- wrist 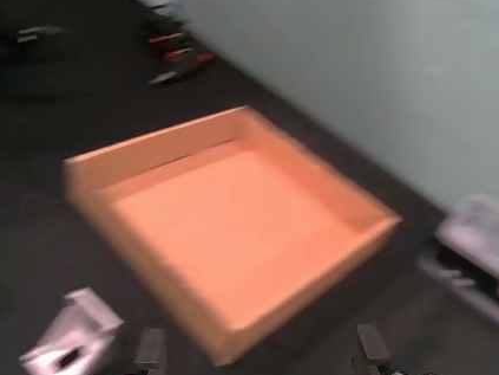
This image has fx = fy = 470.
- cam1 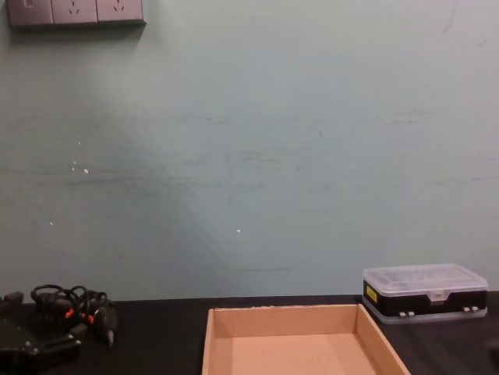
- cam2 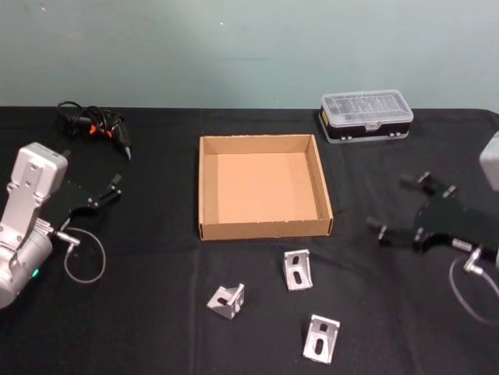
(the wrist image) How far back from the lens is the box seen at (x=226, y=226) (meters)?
0.412 m.
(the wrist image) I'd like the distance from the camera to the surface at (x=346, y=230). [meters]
0.449 m.
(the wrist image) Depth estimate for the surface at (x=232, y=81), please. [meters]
0.630 m.
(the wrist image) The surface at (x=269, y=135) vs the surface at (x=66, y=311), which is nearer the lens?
The surface at (x=66, y=311).
